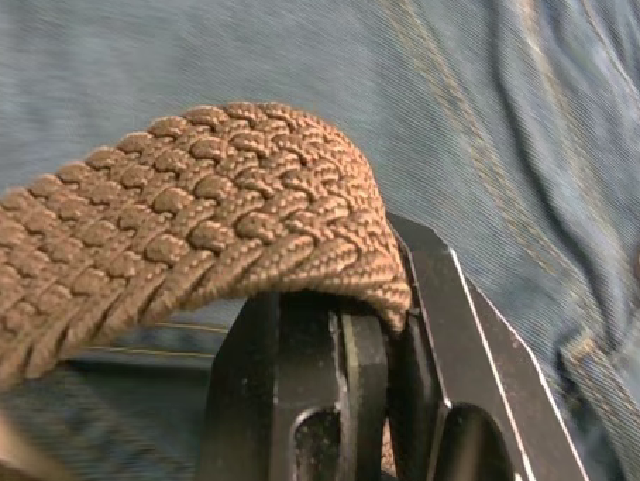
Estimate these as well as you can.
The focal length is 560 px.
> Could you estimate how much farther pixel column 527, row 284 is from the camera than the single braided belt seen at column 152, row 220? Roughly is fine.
12 centimeters
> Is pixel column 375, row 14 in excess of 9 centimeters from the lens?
Yep
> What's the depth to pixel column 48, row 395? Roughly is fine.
13 centimeters
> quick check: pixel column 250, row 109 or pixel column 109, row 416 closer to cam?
Pixel column 250, row 109
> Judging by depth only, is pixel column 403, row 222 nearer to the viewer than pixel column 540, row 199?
Yep
